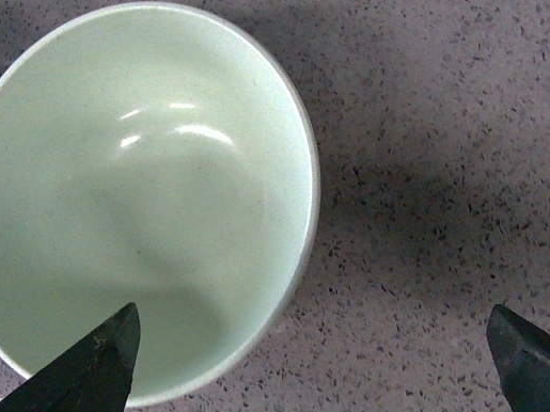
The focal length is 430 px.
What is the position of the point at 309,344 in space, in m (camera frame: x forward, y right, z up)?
(0.174, 0.014, -0.057)

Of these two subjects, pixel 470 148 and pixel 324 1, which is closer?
pixel 470 148

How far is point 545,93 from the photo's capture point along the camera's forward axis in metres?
0.17

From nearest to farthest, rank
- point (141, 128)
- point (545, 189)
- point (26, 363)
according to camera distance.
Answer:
point (26, 363)
point (545, 189)
point (141, 128)

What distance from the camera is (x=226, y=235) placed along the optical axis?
0.19 metres

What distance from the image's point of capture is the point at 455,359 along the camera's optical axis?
0.529 ft

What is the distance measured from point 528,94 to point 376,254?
8.7 cm

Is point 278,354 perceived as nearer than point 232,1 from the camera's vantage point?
Yes

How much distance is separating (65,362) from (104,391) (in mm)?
10

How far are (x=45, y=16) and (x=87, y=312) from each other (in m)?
0.17

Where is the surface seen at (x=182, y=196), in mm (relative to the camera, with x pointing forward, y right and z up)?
(195, -43, 4)

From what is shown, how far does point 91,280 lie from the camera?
18.5 cm

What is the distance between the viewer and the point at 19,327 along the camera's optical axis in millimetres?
150

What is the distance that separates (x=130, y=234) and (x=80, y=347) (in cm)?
12.3

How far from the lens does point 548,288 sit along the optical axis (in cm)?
15.8

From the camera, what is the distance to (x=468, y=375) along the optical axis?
159 millimetres

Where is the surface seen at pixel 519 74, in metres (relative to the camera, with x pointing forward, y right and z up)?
(0.172, 0.098, 0.053)

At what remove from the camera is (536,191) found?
0.539 feet

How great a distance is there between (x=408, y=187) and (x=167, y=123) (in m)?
0.11

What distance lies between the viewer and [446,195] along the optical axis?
0.561 feet

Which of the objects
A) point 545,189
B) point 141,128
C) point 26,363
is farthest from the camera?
point 141,128

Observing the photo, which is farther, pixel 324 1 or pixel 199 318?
pixel 324 1

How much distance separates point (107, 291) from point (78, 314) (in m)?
0.02
